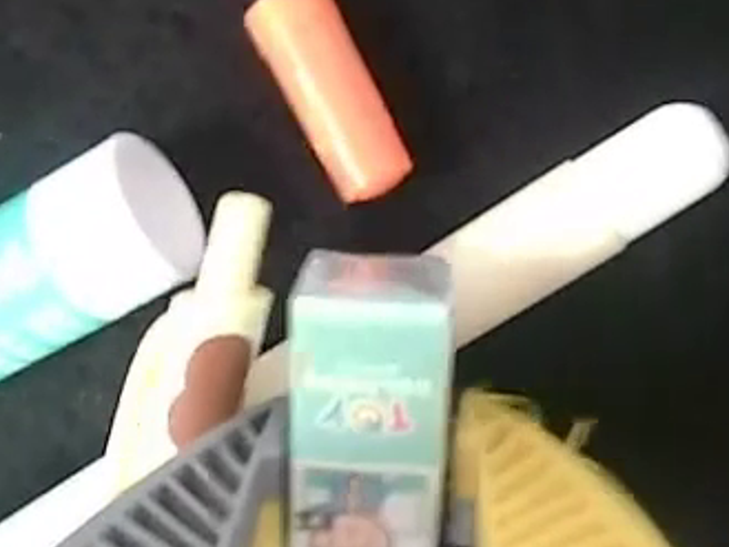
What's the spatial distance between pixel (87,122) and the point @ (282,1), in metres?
Around 0.037 m.

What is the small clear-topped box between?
It is between the two gripper fingers, one grey and one yellow.

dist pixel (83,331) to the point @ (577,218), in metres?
Estimated: 0.069 m.

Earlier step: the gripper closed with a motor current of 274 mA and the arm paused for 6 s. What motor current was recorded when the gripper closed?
274 mA

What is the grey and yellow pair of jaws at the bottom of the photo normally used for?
It is used for gripping and picking up objects.

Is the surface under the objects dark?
Yes, the surface is black or very dark.

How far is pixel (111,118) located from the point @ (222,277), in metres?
Just about 0.030 m.

